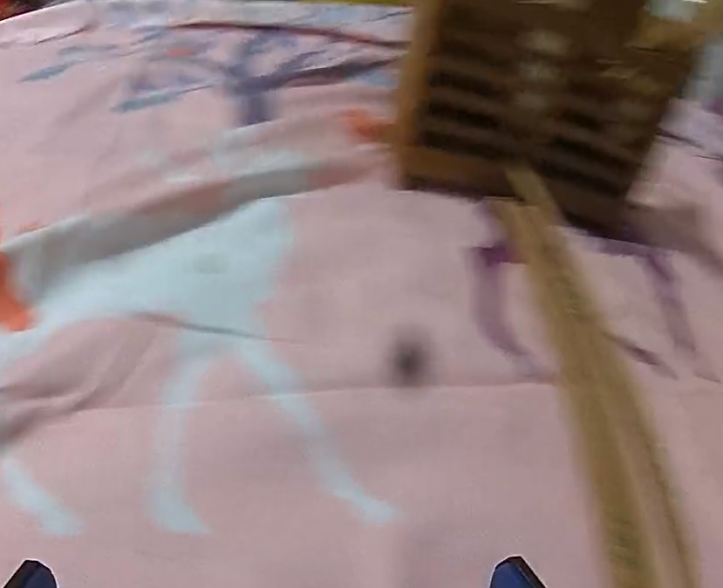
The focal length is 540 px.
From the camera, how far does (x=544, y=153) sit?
0.273 m

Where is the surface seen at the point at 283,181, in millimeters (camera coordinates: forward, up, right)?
(246, 53, -35)

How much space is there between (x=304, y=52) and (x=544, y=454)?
15.28 inches

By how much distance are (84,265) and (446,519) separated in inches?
6.15

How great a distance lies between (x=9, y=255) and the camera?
17.0 cm

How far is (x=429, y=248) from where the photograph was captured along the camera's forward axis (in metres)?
0.233

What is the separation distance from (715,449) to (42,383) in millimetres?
259

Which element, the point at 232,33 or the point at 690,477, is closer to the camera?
the point at 690,477

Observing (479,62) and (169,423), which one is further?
(479,62)

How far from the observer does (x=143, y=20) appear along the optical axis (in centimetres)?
46.9

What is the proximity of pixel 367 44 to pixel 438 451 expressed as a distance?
43.9cm

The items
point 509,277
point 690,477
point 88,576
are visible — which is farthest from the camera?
point 509,277

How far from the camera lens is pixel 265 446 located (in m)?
0.147

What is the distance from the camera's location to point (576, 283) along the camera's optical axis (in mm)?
240

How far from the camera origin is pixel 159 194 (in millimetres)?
214

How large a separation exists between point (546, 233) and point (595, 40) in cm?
10.6

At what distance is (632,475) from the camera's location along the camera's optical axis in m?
0.166

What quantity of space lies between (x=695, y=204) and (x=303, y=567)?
39.4 centimetres

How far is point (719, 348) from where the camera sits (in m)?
0.239

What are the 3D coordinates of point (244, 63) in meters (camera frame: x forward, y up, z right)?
(0.389, 0.185, -0.083)

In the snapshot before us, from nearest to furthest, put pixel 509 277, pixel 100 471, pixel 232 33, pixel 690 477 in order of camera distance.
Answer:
pixel 100 471 → pixel 690 477 → pixel 509 277 → pixel 232 33

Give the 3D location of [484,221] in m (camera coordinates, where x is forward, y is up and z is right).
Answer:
(0.261, 0.037, 0.061)

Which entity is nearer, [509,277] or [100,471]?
[100,471]
